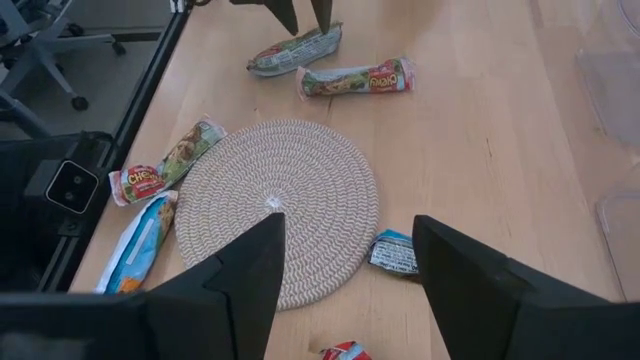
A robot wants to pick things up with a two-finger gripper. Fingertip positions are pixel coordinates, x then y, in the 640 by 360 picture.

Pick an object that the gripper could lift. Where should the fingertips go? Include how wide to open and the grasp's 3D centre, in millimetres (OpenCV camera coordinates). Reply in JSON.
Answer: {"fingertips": [[373, 61], [384, 108]], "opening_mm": 72, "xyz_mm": [68, -110, 371]}

